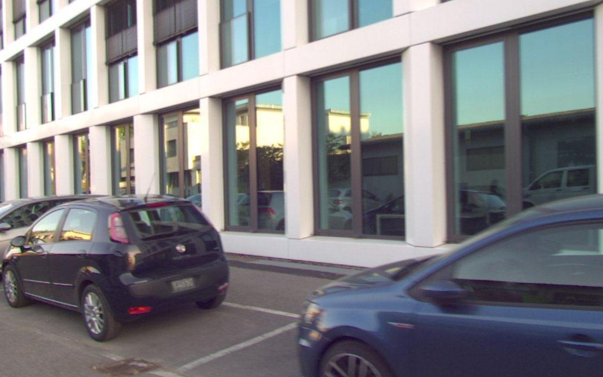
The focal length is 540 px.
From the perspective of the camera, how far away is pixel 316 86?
396 inches

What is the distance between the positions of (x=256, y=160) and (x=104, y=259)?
5.84 m

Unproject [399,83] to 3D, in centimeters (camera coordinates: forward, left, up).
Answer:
(837, -148, 156)

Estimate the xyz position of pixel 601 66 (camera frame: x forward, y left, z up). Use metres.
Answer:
(6.58, -3.49, 1.39)

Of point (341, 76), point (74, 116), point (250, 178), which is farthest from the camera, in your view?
point (74, 116)

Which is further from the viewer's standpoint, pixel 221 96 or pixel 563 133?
pixel 563 133

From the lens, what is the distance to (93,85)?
15543mm

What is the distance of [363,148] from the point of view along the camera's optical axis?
925 centimetres

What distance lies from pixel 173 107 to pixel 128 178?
9.92ft

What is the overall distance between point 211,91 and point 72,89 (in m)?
8.38

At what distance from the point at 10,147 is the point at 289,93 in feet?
51.5

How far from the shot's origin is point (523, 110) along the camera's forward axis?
24.1 ft

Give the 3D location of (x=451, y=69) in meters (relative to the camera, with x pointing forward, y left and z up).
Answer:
(8.12, -2.19, 1.69)

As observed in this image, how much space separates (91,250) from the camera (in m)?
5.61

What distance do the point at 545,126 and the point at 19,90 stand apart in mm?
21312

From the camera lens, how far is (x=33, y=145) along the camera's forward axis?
1937 cm

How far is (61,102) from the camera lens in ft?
57.0

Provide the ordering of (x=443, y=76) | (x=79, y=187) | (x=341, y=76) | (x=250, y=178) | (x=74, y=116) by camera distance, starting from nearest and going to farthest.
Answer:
(x=443, y=76) < (x=341, y=76) < (x=250, y=178) < (x=74, y=116) < (x=79, y=187)

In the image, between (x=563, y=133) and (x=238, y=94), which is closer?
(x=238, y=94)

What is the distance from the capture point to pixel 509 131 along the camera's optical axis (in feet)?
24.8

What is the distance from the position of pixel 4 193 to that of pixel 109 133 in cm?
1109

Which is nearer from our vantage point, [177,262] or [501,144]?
[177,262]

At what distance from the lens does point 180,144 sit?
13.0 metres
